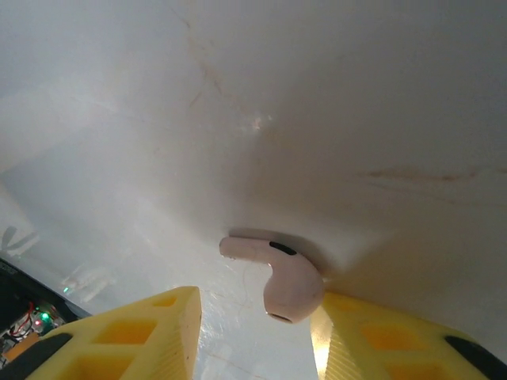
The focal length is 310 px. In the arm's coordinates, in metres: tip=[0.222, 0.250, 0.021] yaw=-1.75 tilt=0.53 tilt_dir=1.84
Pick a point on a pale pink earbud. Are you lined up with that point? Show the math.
Pale pink earbud: at (295, 286)
Going straight down, the gripper lands at: (268, 281)
Offset right in the picture ≈ 0.011 m
Offset up in the picture ≈ 0.018 m
Picture right, in the arm's axes = (cos(yaw), sin(yaw)) = (cos(-1.75), sin(-1.75)) = (-0.178, -0.984)
Picture up, in the arm's axes = (-sin(yaw), cos(yaw)) = (0.984, -0.178)
Move = offset right × picture right + offset up × picture up = 0.011 × (-0.178, -0.984) + 0.018 × (0.984, -0.178) = (0.016, -0.014) m
Target = tip + move = (0.222, 0.250) + (0.016, -0.014) = (0.238, 0.236) m
Distance to move = √(0.016² + (-0.014)²) = 0.021 m
Lined up (within 0.02 m)? 0.021 ≥ 0.02, so no
